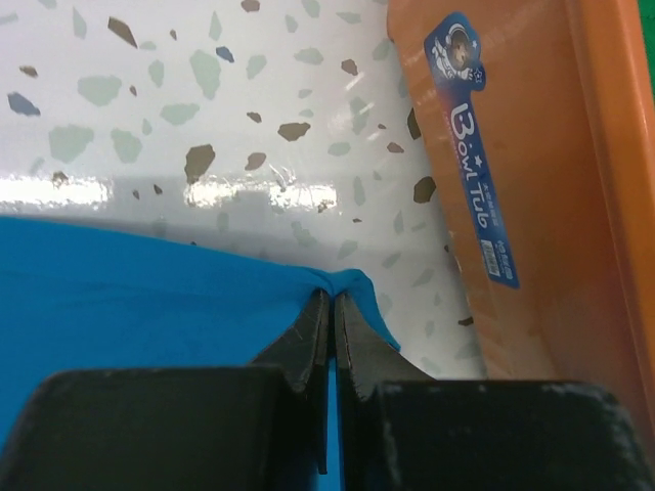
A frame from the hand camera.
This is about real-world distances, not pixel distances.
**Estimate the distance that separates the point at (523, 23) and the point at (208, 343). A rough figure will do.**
8in

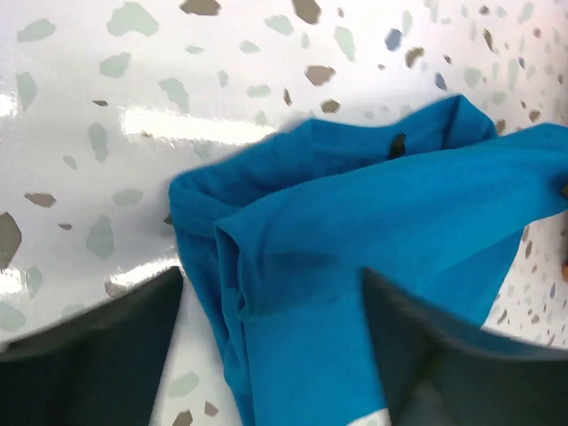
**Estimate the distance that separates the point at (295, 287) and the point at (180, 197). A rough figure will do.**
3in

